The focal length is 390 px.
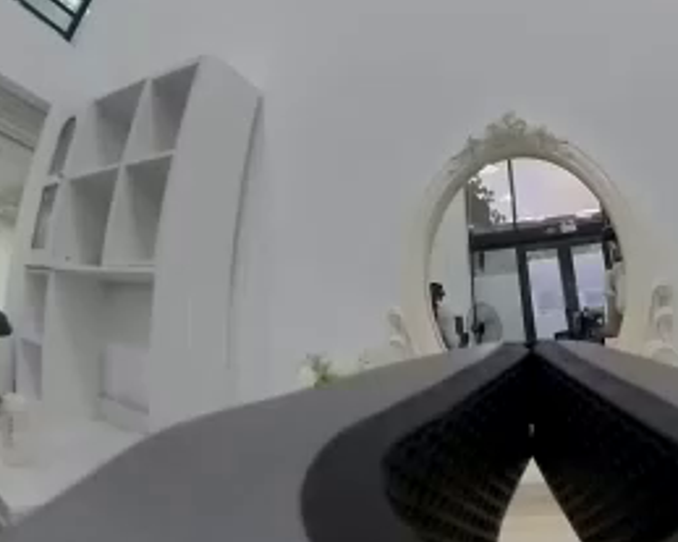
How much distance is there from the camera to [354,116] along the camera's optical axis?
3.806 ft

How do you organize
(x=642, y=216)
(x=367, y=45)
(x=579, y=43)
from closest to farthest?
1. (x=642, y=216)
2. (x=579, y=43)
3. (x=367, y=45)

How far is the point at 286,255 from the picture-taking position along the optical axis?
47.81 inches

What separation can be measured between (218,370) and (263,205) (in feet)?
1.61

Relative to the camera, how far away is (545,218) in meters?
0.83

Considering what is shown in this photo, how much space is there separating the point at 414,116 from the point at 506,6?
453 mm

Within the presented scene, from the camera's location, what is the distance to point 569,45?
79.3 centimetres

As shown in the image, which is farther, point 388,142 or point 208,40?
point 208,40

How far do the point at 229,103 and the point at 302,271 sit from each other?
602 mm

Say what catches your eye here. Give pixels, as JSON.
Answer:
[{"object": "mirror", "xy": [530, 252]}]

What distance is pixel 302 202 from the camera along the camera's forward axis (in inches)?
47.79

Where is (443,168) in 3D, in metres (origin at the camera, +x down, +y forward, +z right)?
(-0.242, 0.924, 0.242)

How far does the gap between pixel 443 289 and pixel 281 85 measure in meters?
0.93

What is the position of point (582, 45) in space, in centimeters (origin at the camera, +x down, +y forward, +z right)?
(-57.8, 77.3, 60.2)

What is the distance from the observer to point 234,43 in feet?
5.23

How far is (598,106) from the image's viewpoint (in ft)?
2.42

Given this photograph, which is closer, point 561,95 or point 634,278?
point 634,278

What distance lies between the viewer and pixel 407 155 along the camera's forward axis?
3.393 feet
